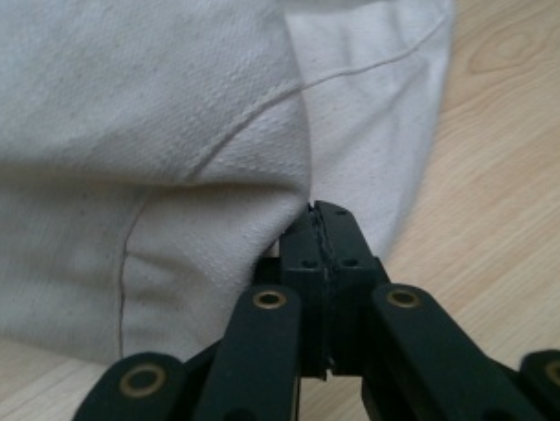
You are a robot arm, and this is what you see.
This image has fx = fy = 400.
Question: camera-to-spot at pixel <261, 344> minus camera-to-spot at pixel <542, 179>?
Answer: Around -11.2 centimetres

